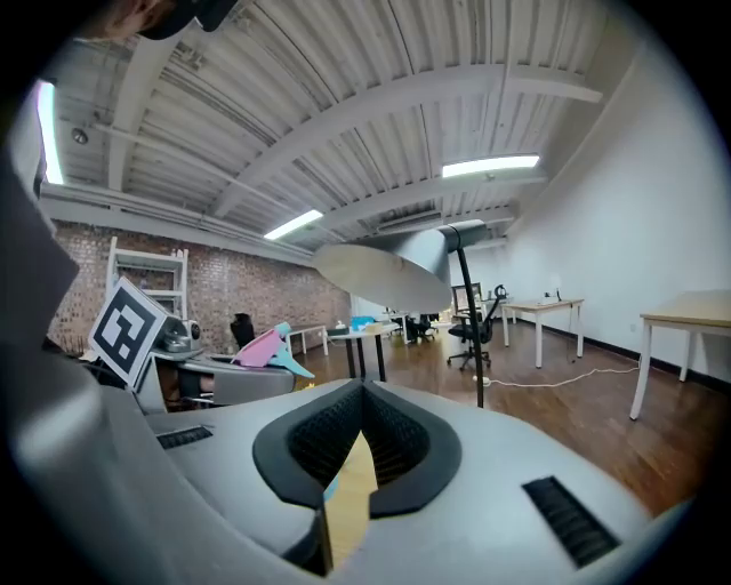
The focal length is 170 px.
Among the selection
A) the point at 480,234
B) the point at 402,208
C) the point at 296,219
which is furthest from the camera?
the point at 402,208

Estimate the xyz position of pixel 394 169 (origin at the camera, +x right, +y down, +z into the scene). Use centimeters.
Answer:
(58.1, -228.9, 284.8)

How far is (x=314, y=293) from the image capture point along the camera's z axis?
6361 mm

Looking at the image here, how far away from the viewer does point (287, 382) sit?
15.7 cm

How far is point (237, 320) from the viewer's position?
10.392 feet

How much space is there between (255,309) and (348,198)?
375.5cm

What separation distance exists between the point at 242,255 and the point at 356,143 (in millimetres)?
3950

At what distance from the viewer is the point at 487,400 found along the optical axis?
59.80 inches

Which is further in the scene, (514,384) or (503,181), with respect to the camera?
(503,181)

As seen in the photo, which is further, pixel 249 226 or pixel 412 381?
pixel 249 226

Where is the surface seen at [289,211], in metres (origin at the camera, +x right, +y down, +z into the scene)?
(-1.770, -1.877, 3.720)

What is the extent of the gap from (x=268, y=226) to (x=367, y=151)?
3.251 m

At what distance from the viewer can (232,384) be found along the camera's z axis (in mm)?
117

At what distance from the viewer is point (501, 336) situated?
3581 millimetres

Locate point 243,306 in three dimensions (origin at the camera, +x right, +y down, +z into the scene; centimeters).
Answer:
(-313.5, 42.1, 397.5)

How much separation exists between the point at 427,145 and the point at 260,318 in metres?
5.441

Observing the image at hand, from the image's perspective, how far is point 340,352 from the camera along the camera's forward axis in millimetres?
4741

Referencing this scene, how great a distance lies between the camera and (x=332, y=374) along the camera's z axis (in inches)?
126.81

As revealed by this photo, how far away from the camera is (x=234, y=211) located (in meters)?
3.146

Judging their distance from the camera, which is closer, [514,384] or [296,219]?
[514,384]

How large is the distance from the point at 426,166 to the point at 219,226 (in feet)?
15.021

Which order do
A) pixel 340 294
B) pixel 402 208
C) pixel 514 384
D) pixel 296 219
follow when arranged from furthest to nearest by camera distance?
pixel 340 294 → pixel 402 208 → pixel 296 219 → pixel 514 384

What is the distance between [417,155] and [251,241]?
438.3 cm
